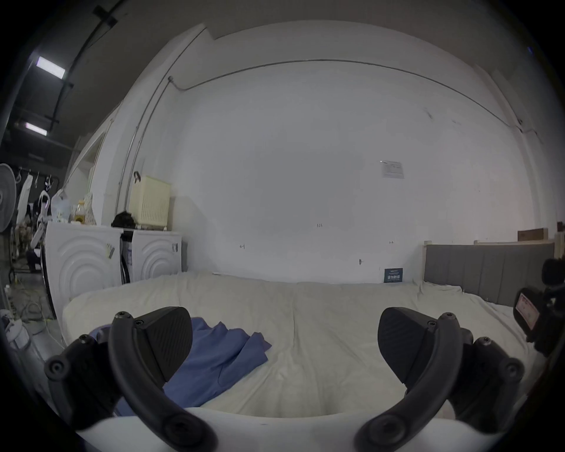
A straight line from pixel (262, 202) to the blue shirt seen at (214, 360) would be 1.22 m long.
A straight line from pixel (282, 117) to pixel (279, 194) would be 0.82 m long.
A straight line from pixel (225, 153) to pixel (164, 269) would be 1.22 m long.
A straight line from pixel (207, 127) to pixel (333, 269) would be 1.99 m long.
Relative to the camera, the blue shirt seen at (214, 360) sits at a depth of 0.31 m.
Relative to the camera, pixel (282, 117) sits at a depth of 1.44 m.
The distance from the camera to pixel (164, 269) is 1.13 m.
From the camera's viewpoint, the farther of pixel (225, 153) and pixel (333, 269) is pixel (225, 153).
